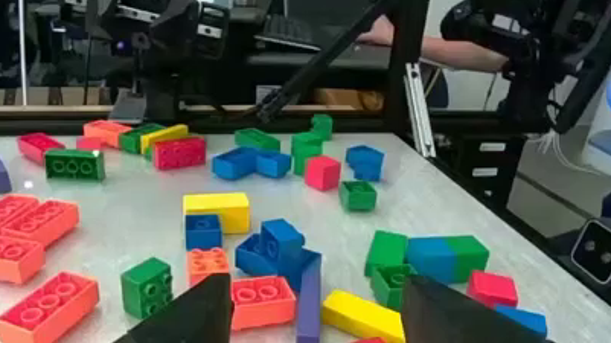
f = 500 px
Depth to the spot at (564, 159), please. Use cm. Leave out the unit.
357.3
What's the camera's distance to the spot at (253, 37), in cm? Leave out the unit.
109.9
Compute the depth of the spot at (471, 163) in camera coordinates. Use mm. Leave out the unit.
887
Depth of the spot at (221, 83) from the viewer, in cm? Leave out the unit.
109.5
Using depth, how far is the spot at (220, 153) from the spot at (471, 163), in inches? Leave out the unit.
17.9
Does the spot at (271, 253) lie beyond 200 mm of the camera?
yes
